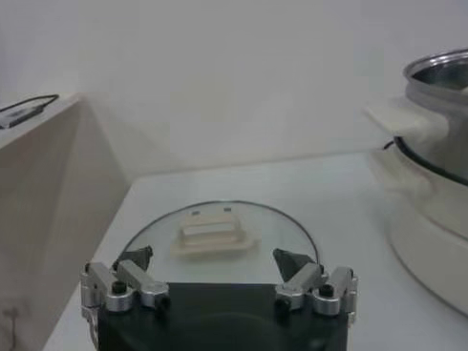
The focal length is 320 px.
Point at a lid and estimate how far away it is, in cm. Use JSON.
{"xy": [212, 240], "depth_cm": 41.4}
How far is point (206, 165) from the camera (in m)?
0.688
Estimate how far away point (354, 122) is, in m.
0.620
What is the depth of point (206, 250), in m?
0.410
